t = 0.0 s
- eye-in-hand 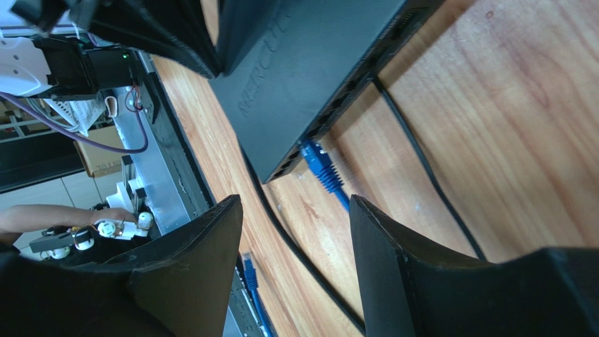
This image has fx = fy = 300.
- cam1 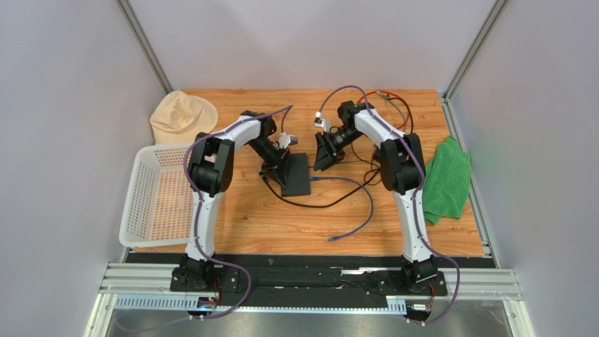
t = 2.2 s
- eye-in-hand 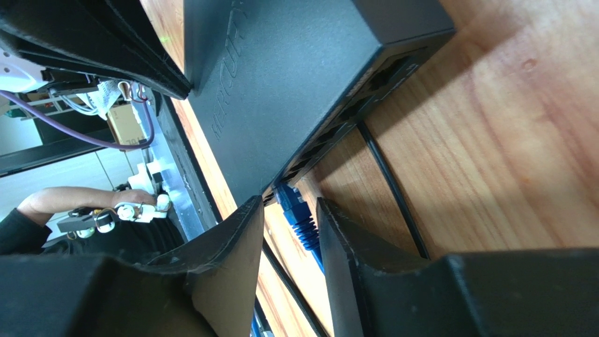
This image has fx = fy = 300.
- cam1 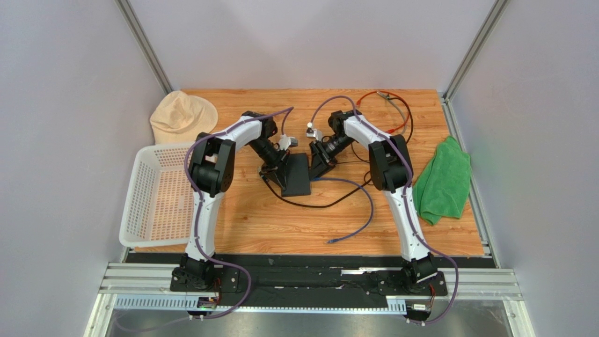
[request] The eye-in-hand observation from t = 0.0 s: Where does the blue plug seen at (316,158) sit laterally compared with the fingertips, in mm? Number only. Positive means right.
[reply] +12
